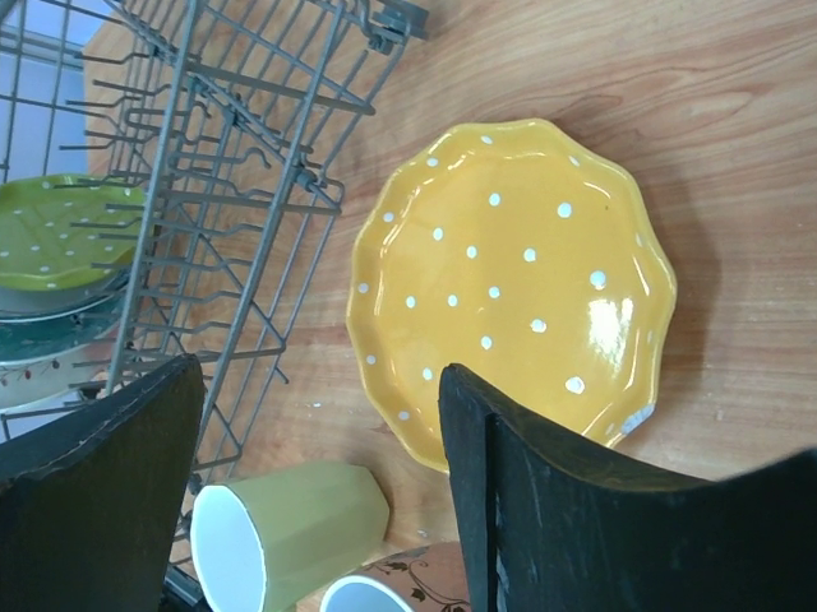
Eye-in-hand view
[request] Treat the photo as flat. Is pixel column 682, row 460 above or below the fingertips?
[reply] below
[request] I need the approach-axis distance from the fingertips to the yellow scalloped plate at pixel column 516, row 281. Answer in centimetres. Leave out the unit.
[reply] 11.2
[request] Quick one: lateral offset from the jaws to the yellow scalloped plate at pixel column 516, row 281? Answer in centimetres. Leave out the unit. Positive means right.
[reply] 9.8
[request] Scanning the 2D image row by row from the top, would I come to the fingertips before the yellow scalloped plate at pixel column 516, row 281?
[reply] no
